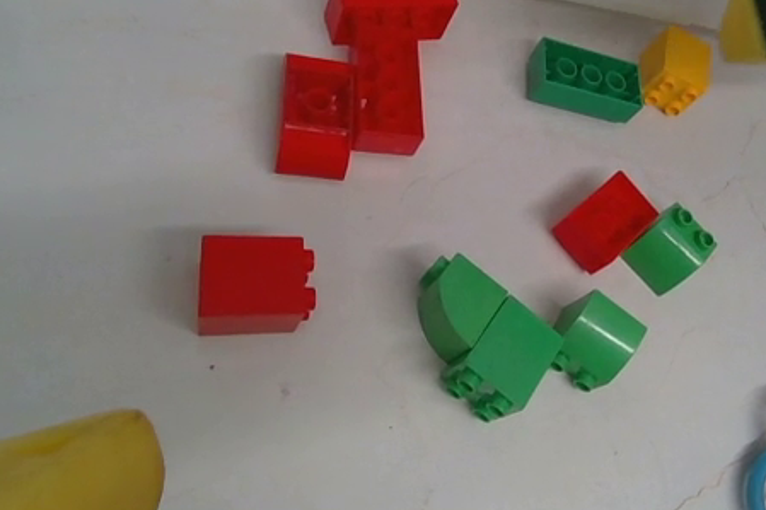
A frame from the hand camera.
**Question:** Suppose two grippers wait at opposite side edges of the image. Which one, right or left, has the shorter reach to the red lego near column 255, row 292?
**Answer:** left

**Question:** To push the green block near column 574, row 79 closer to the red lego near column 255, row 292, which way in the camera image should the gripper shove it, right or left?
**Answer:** left

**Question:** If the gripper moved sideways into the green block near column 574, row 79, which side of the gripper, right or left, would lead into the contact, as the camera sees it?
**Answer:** right

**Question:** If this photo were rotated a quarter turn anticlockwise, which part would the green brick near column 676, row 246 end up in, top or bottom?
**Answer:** top

